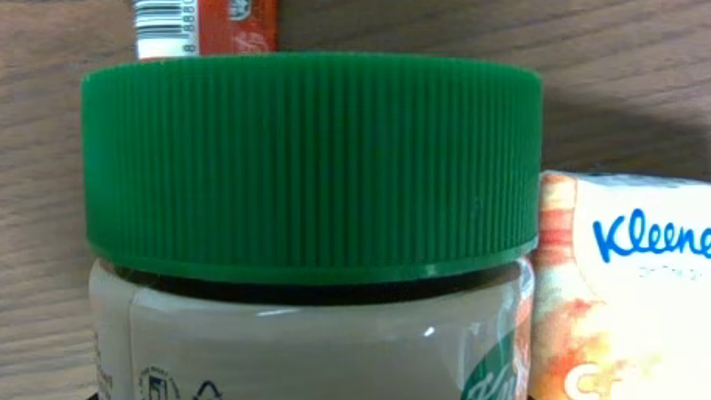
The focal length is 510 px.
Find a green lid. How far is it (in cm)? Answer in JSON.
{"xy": [297, 168], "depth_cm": 5.4}
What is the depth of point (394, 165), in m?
0.06
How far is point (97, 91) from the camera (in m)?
0.06
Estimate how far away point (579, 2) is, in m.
0.12
